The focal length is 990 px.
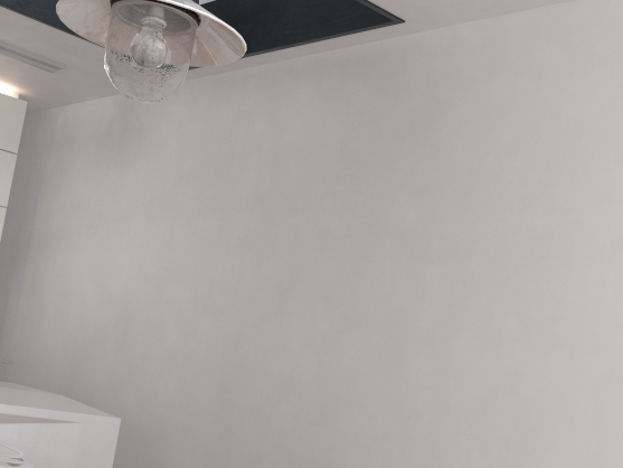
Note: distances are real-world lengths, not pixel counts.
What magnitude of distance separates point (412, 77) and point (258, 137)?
0.88 m

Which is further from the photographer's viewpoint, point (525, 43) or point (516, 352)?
point (525, 43)

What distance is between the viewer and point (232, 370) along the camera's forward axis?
419 cm

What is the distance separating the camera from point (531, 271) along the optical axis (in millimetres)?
3206

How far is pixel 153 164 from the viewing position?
500 centimetres

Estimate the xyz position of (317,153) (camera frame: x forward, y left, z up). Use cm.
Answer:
(410, -2, 33)

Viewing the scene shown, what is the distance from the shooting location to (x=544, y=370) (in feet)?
10.1

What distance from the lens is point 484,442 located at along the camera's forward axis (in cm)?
318

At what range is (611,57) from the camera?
10.4ft

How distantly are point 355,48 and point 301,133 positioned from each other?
0.41 m

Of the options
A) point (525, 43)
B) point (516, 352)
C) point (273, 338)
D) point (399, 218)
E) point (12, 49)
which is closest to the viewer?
point (516, 352)

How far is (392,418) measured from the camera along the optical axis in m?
3.49

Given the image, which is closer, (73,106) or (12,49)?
(12,49)

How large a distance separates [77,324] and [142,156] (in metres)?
0.96

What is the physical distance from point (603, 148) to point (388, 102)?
986 millimetres

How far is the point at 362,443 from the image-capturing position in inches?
140

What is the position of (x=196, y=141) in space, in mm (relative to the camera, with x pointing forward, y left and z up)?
(4768, 553, 440)

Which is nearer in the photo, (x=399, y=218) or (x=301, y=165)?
(x=399, y=218)

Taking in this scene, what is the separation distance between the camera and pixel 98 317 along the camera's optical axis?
5.07 m

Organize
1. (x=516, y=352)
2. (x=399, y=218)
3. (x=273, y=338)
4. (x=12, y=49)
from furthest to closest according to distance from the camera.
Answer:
1. (x=12, y=49)
2. (x=273, y=338)
3. (x=399, y=218)
4. (x=516, y=352)

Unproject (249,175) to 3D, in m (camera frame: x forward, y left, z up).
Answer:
(4.40, 0.27, 0.26)

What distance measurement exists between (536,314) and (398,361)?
1.90ft

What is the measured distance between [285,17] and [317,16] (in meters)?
0.21
